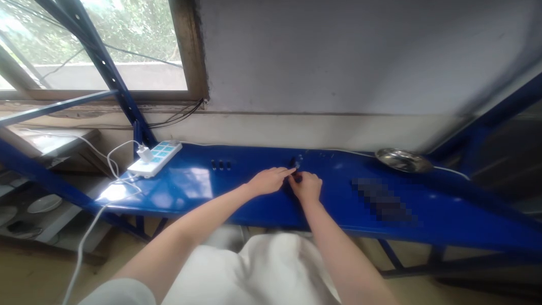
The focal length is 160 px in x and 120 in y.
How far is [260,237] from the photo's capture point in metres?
0.36

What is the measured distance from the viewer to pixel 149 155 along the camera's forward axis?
47.4 cm

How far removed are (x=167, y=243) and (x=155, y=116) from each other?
601 millimetres

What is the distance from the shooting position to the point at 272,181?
40.3 centimetres

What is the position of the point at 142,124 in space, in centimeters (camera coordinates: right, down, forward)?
(-50.5, -15.2, 53.6)

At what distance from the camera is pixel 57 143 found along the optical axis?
0.42 m

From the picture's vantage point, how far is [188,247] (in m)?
0.22

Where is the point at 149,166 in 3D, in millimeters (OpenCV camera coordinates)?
(-402, 64, 451)

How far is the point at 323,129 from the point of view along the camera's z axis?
70.2cm

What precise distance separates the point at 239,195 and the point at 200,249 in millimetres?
229

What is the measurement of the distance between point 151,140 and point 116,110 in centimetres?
20.1

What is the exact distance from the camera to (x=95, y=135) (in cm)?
56.4

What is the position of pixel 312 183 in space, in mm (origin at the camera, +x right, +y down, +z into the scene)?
(104, 109, 460)

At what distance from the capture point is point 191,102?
0.55 meters

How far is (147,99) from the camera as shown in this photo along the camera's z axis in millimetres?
517
